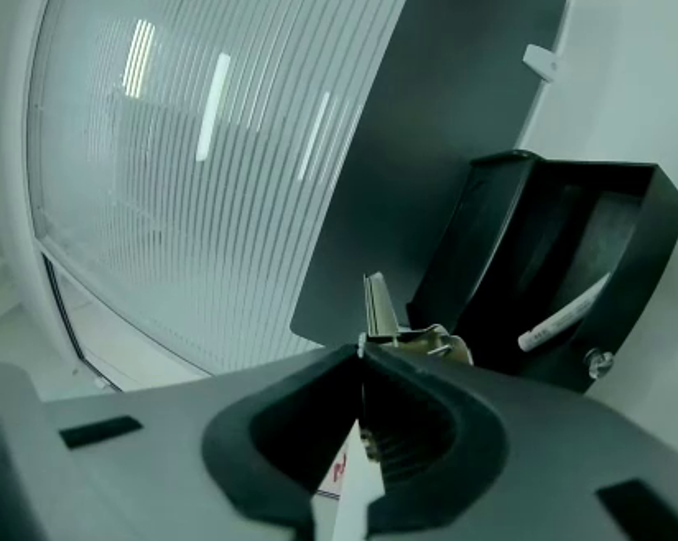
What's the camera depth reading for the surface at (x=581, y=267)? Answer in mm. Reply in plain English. The depth is 158 millimetres.
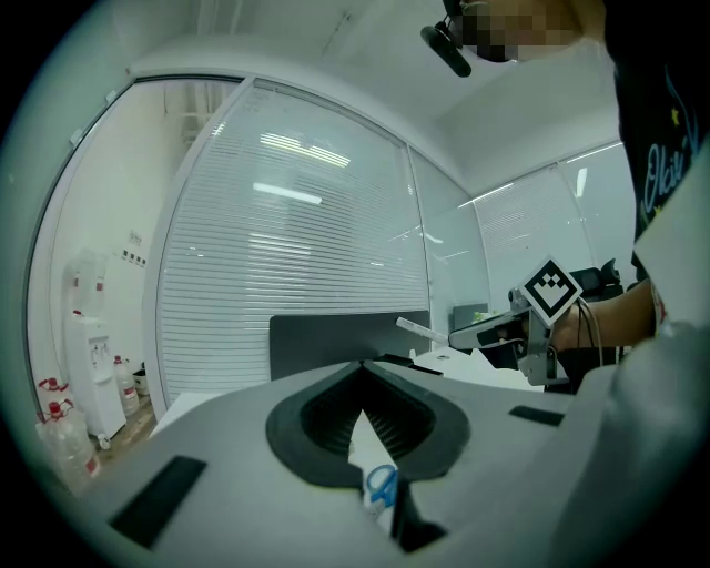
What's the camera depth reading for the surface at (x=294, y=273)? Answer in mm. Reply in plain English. The depth is 582 millimetres.
